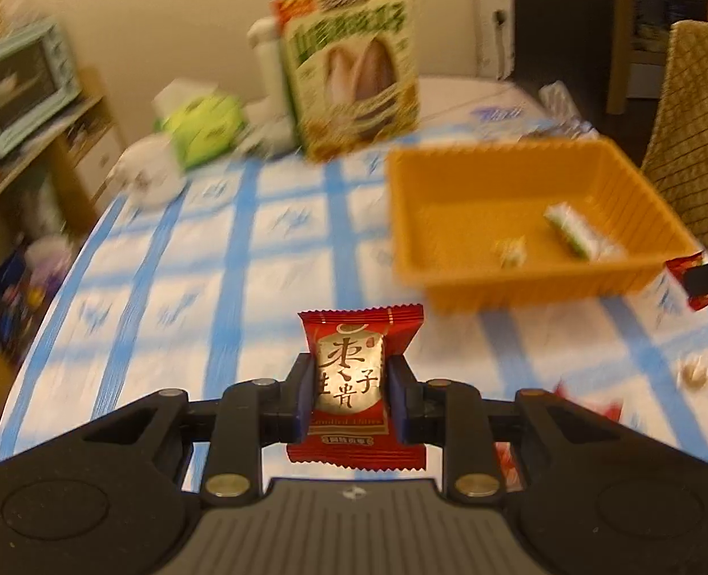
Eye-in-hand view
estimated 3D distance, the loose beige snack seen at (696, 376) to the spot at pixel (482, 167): 31.2 cm
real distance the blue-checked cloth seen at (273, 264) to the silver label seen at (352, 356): 31.2 cm
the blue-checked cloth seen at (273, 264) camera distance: 44.0 cm
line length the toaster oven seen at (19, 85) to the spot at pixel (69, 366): 103.4 cm
